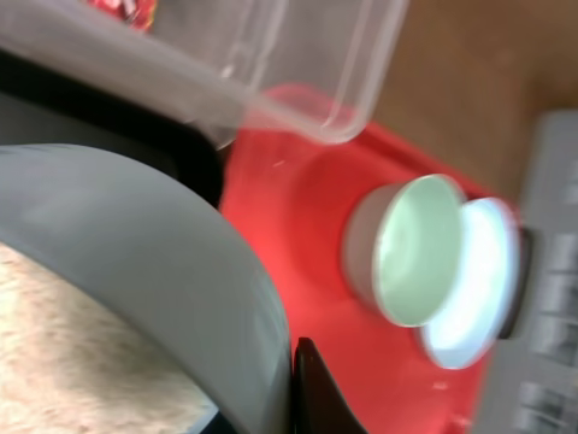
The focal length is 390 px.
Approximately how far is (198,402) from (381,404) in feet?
1.07

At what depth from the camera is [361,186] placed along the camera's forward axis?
31.3 cm

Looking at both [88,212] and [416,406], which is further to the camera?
[416,406]

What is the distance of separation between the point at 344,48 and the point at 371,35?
0.01 meters

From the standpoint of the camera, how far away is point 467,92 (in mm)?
388

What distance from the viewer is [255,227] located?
257 millimetres

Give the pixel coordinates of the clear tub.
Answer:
[264, 60]

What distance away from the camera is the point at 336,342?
32.2cm

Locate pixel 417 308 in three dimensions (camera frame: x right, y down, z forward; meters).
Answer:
(0.106, 0.075, 0.320)

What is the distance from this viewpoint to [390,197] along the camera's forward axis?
0.28 meters

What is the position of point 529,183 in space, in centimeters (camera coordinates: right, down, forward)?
(31.0, -4.3, 49.9)

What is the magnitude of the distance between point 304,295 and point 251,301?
21.7 cm

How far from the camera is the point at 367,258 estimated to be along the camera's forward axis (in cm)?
27.8

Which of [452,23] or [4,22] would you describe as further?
[452,23]

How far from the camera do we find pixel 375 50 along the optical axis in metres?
0.16

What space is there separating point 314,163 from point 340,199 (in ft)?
0.13

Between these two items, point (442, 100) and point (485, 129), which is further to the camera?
point (485, 129)

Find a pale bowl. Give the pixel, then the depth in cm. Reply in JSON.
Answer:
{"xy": [145, 241], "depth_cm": 6.6}

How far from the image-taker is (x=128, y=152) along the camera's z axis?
20.1 cm
